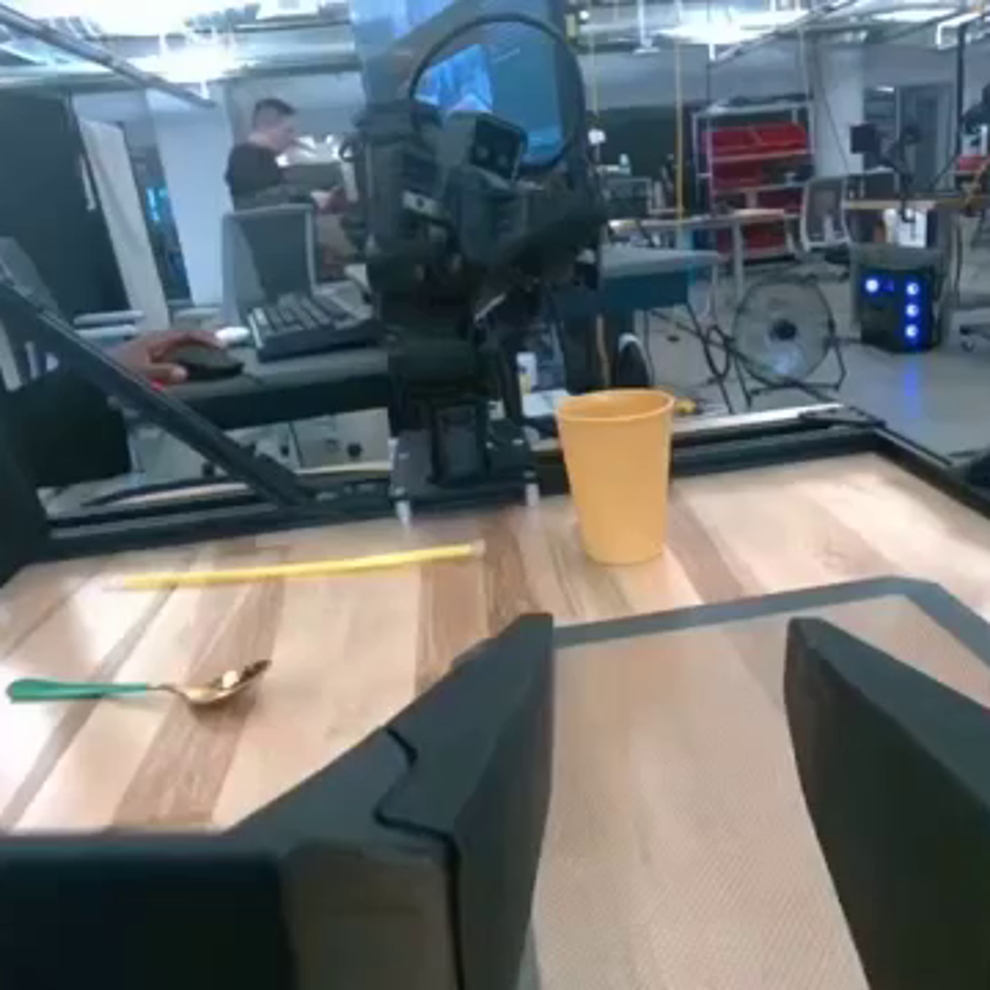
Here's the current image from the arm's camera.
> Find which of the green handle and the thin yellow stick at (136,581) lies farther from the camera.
the thin yellow stick
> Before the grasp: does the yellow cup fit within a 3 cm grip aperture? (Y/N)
N
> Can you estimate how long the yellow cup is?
about 11.7 cm
